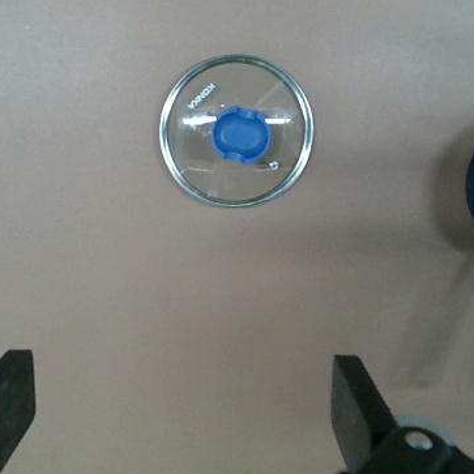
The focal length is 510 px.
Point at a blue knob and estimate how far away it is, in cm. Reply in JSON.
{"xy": [242, 133], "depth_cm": 52.4}
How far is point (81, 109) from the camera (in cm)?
56.1
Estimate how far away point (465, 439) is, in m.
0.665
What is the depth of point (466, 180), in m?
0.600
